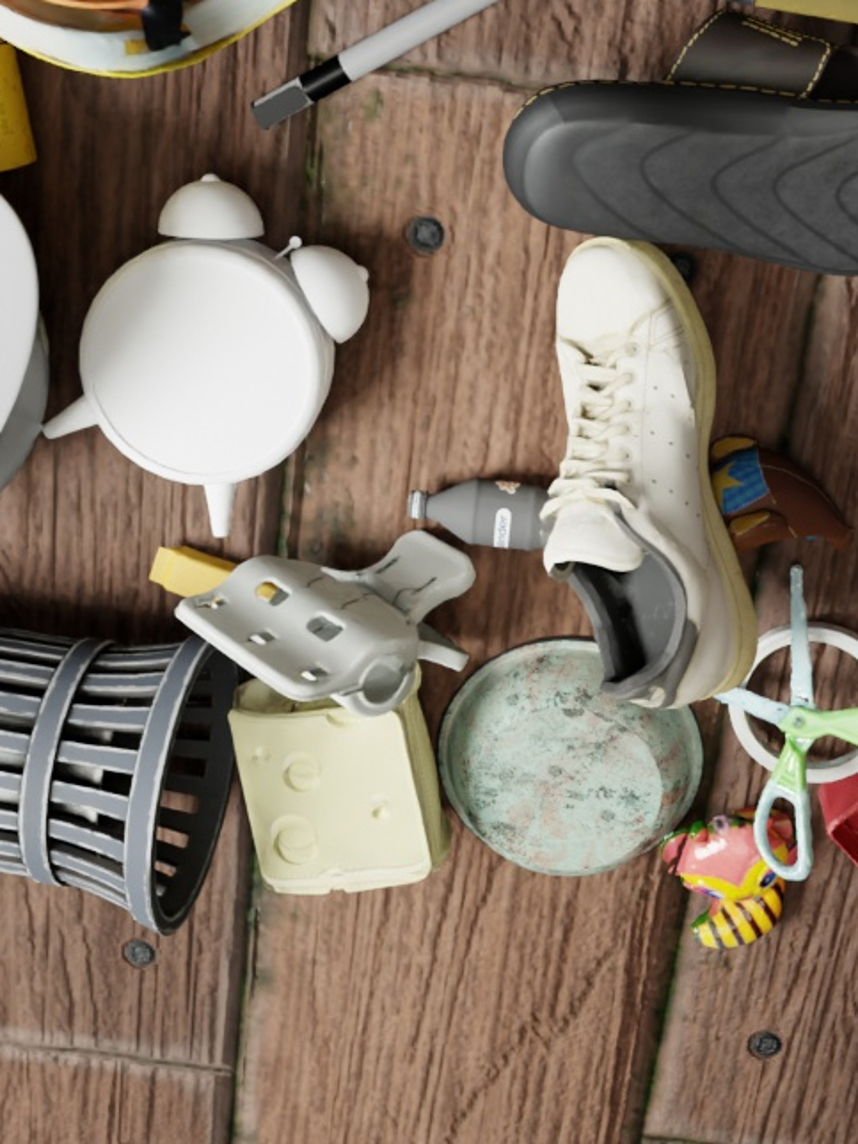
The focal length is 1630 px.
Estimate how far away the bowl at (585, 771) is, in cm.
94.1
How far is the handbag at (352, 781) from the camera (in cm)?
92.5
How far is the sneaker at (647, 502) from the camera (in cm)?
81.0
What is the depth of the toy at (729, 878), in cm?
95.5
